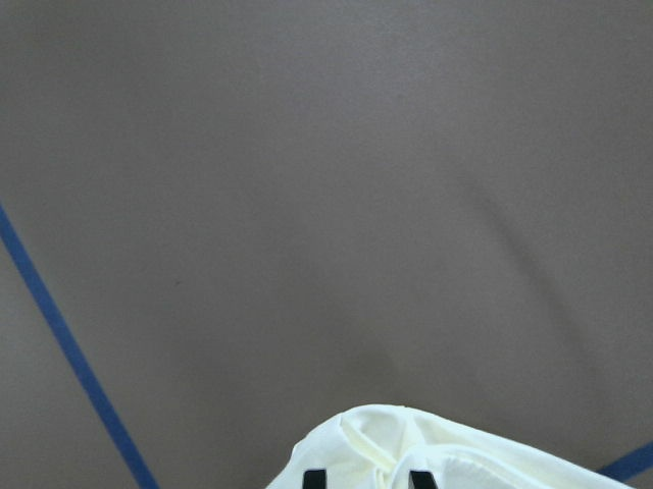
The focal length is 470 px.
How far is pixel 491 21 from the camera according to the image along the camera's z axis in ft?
0.74

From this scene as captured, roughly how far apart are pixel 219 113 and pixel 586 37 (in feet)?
0.60

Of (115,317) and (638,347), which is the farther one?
(115,317)

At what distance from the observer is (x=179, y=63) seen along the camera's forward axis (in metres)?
0.25

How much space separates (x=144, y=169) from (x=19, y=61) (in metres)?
0.10

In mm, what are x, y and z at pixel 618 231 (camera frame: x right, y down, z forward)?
(132, -5, 213)

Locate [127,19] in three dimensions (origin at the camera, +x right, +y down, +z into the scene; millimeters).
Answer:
(-111, -123, 260)

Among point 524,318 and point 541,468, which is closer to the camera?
point 541,468

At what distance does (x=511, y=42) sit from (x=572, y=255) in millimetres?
105

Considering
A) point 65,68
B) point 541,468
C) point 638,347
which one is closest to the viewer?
point 541,468

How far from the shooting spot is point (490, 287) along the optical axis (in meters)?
0.22

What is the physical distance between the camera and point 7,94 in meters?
0.27

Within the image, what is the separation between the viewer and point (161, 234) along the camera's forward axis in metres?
0.25

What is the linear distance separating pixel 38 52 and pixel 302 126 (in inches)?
6.43

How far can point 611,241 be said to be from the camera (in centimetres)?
21.4

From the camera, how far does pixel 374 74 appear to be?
0.23 metres

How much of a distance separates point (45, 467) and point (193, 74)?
0.23 m

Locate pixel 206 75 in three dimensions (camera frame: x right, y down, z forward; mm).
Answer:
(-64, -89, 251)

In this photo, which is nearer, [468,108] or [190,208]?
[468,108]

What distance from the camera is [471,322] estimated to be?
223 millimetres

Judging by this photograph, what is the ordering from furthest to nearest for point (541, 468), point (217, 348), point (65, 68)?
point (65, 68) > point (217, 348) > point (541, 468)

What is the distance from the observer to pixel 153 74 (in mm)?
256

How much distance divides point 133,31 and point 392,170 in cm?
16.3
